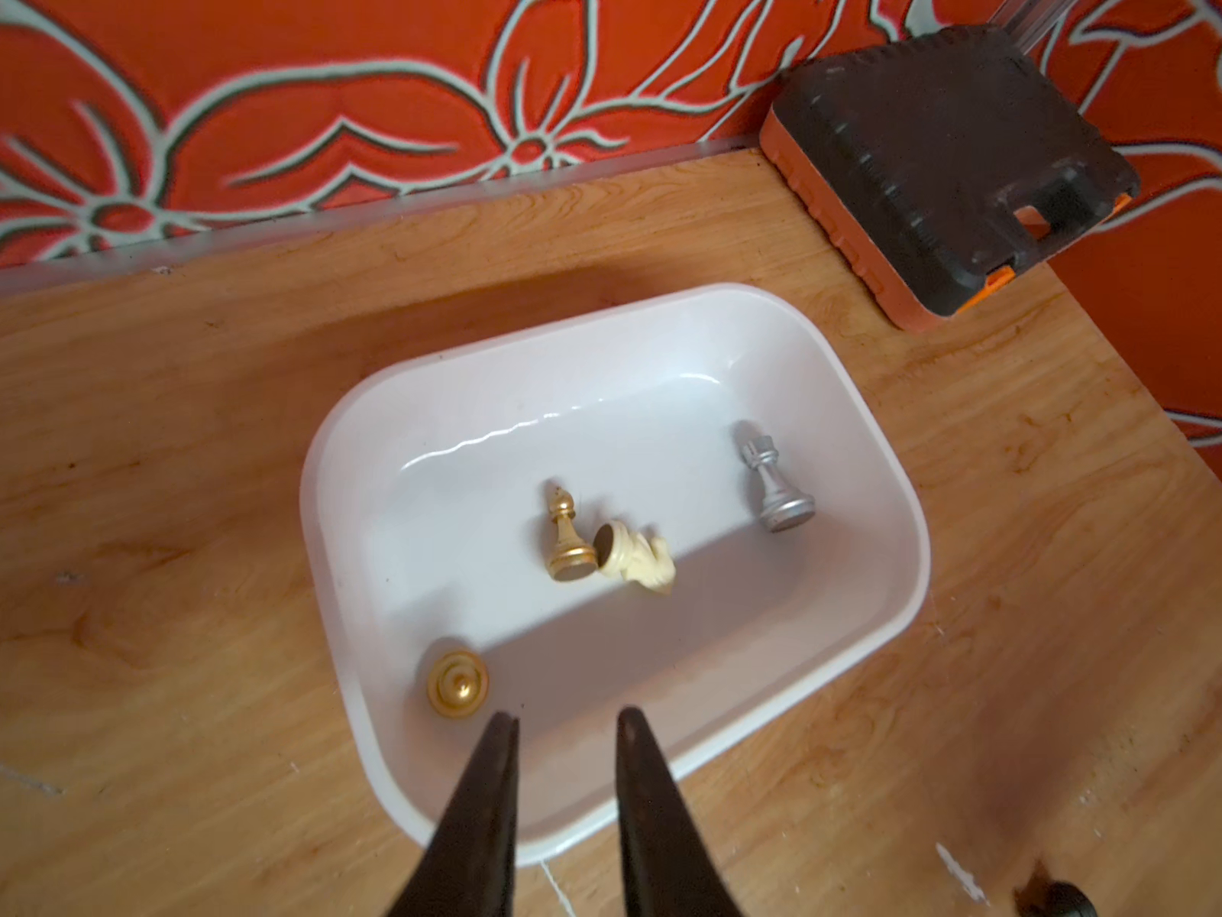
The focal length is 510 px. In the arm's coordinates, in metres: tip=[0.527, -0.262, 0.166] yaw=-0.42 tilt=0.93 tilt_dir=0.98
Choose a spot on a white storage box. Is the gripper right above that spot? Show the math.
White storage box: at (615, 358)
Where the gripper would land: (489, 715)
Error right in the image ≈ 0.051 m
Error up in the image ≈ 0.153 m
Image right, in the arm's axes = (cos(yaw), sin(yaw)) = (cos(-0.42), sin(-0.42)) = (0.913, -0.408)
Image up, in the arm's axes = (-sin(yaw), cos(yaw)) = (0.408, 0.913)
Move = error right × image right + error up × image up = 0.051 × (0.913, -0.408) + 0.153 × (0.408, 0.913) = (0.109, 0.119) m
New position = tip + move = (0.527, -0.262) + (0.109, 0.119) = (0.636, -0.143) m
Length of the move = √(0.109² + 0.119²) = 0.161 m
Lined up (within 0.02 m)? 0.161 ≥ 0.02, so no
